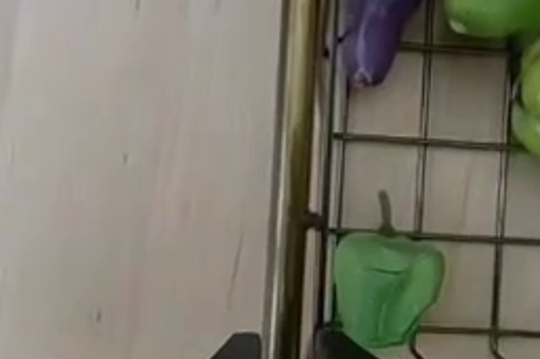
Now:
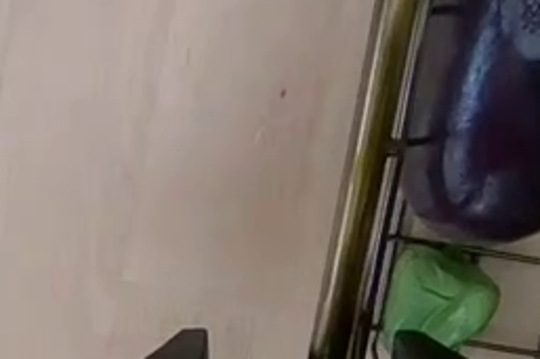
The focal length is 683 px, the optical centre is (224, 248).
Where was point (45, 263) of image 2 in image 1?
out of view
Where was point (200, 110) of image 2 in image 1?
[26, 332]
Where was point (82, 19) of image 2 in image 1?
out of view
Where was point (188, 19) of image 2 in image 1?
[7, 246]
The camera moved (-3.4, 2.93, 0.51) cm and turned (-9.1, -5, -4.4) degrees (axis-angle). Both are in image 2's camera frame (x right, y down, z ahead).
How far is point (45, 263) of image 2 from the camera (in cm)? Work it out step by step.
Same point in image 1: out of view, so can't triangulate
Estimated depth ≈ 21.1 cm
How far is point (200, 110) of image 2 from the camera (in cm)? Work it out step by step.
Same point in image 1: (26, 332)
Lens distortion: small
Without the rotation = (26, 332) rotated by (9.1, 5, 4.4) degrees = (89, 210)
Shift in x = 89 - 200 = -111 px
Pixels from centre = 89 - 224 = -135 px
Depth = (focal length · move right - pixels from centre · move ahead) / shift = (683 · (-3.4) - (-135) · 0.51) / (-111) = (-2322.2 - (-68.85)) / (-111) = -2253.35 / (-111) = 20.3 cm
